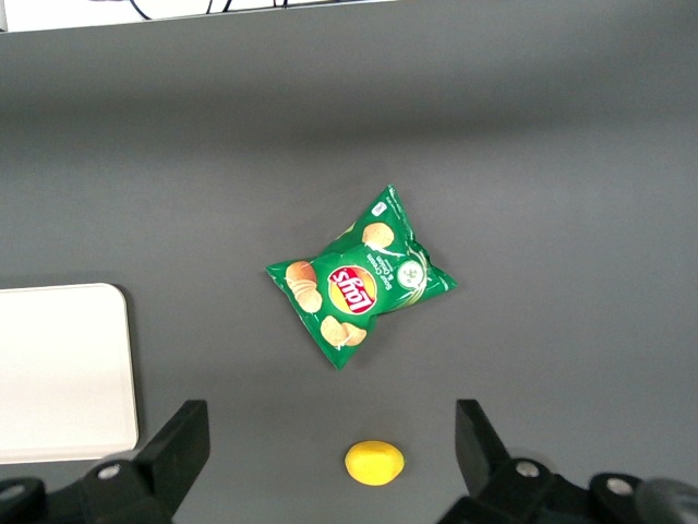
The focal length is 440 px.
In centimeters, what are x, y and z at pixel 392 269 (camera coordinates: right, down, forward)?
(4.4, 1.2, 52.9)

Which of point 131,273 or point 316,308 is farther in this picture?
point 131,273

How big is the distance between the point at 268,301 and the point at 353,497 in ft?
0.986

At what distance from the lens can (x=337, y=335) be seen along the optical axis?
0.546 m

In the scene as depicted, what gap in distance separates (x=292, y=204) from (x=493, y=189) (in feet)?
0.878

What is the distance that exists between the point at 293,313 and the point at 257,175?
19.4cm

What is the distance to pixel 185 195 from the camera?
58.8 cm

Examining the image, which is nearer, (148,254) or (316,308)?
(316,308)

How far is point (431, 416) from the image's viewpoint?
600 millimetres

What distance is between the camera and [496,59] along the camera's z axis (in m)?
0.558

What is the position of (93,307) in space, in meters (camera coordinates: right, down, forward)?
(-0.362, 0.067, 0.601)

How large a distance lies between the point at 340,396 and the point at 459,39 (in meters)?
0.498

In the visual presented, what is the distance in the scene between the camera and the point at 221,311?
59.9cm

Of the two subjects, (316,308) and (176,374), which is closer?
(316,308)

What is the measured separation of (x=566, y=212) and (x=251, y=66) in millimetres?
457

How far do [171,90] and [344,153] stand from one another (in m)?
0.244

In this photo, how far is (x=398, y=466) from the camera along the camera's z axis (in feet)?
1.898

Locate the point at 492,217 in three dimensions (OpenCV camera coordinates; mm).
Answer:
(181, -55, 574)

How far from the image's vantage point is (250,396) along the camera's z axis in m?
0.607

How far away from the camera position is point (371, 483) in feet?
1.915

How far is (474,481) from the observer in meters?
0.121
